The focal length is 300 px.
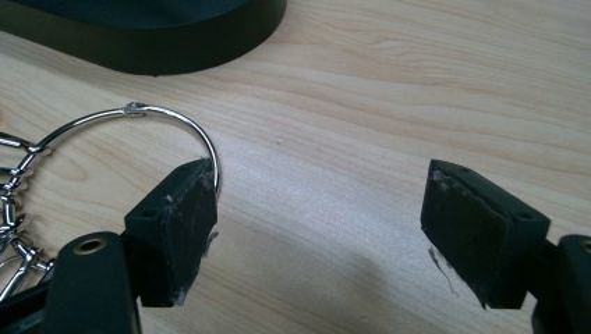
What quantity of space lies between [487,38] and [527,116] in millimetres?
67

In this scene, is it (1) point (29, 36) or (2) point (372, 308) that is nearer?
(2) point (372, 308)

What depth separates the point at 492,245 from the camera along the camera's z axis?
0.07 metres

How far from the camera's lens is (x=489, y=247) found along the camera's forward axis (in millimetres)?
69

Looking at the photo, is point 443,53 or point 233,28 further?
point 443,53

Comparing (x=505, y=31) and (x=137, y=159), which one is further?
(x=505, y=31)

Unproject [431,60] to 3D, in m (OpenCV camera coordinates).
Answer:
(0.085, -0.066, 0.188)

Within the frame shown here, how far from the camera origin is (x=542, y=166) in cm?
15.2

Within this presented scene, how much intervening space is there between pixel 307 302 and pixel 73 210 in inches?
4.21

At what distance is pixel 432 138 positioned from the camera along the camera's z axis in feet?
0.52

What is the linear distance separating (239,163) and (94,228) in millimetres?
67

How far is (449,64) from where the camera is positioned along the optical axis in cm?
18.7

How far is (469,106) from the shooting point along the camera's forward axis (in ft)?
0.56

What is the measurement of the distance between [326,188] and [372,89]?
2.75 inches

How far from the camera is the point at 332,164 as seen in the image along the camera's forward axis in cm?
14.7

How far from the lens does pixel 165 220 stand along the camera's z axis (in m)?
0.06

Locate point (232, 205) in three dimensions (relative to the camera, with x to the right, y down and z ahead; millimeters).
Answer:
(-28, 17, 135)

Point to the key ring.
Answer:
[174, 128]

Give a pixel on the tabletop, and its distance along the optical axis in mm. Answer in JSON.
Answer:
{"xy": [390, 89], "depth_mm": 174}
